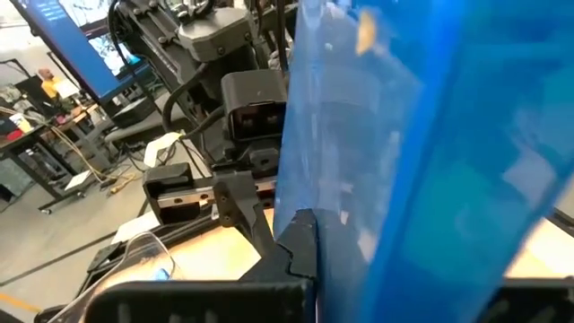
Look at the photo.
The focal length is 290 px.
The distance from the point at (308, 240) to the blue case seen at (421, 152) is 4.1 cm.
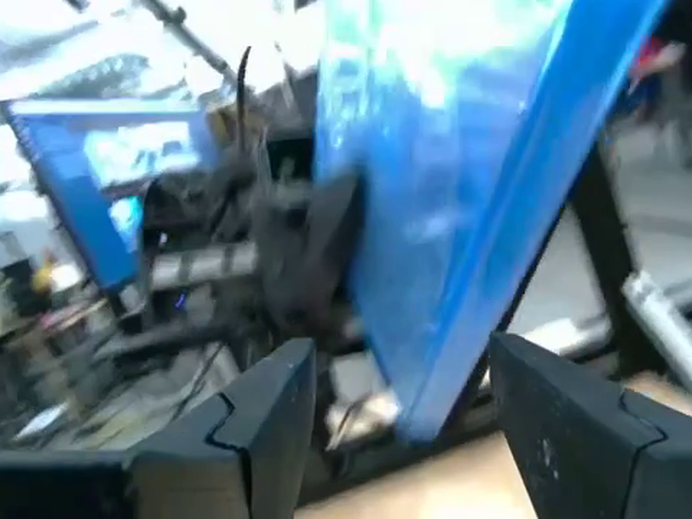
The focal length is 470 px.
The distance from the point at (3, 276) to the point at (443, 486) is 462.4 cm.
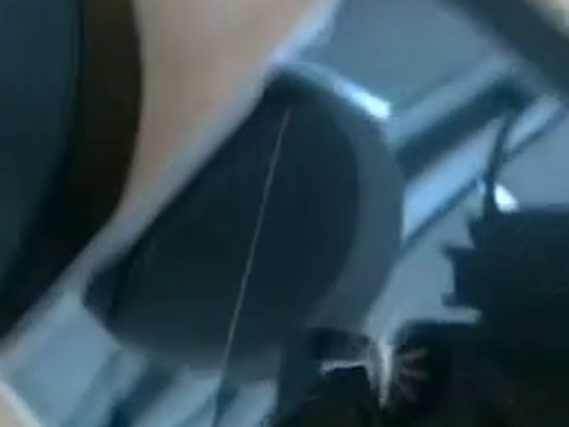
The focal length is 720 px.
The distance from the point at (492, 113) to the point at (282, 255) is 5.1 cm.
